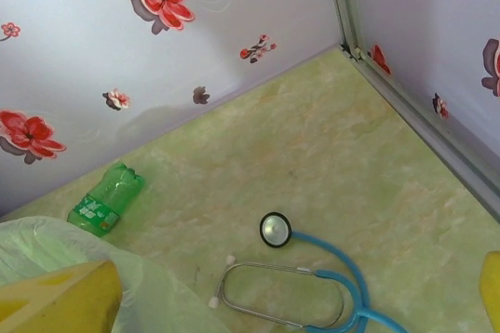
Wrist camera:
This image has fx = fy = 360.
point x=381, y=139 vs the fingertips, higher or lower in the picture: Higher.
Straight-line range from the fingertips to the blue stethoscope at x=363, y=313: 33.2cm.
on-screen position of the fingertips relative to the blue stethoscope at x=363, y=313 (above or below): Above.
